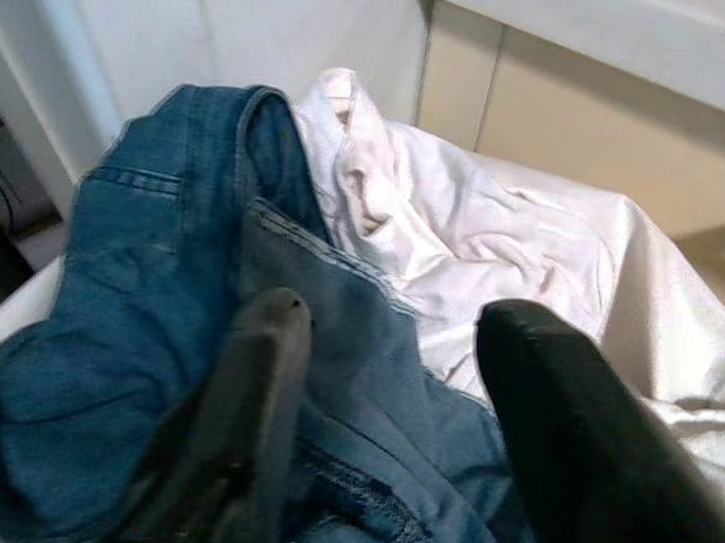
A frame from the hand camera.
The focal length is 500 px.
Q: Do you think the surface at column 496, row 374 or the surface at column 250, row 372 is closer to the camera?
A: surface at column 250, row 372
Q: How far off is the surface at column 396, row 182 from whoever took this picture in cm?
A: 25.5
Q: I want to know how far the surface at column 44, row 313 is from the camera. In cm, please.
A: 22.2
